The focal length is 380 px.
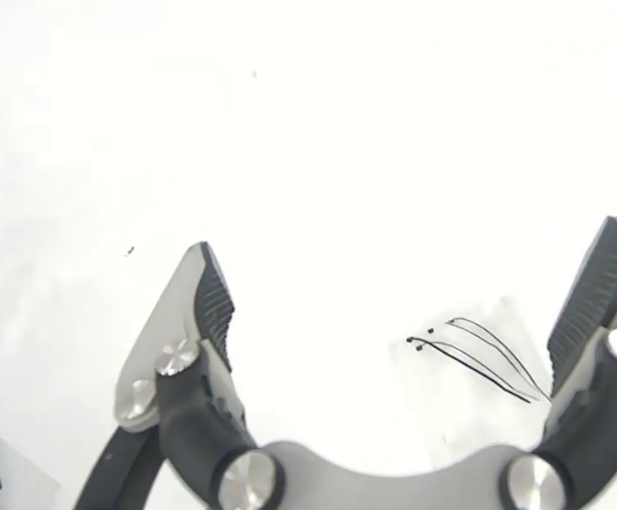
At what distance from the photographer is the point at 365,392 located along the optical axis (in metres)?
0.307

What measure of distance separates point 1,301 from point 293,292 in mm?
317

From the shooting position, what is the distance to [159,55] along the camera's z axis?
418 mm

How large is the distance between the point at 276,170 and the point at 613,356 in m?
0.316

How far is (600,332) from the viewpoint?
7.2 cm

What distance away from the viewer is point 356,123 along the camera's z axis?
0.323 meters

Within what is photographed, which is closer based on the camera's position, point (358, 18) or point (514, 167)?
point (514, 167)

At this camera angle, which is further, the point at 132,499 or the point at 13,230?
the point at 13,230

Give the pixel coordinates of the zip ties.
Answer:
[476, 352]

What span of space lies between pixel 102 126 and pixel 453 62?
36.1 centimetres

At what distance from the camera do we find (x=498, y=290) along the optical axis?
0.876 ft

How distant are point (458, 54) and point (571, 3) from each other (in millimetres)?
99

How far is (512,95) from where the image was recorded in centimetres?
26.8

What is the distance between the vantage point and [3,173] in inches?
19.18

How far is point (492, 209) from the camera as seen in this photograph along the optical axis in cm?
27.1

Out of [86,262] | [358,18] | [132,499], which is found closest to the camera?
[132,499]

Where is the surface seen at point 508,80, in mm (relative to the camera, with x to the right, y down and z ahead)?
(163, -144, 270)

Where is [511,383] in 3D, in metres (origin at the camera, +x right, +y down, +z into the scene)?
(0.150, 0.095, 0.260)
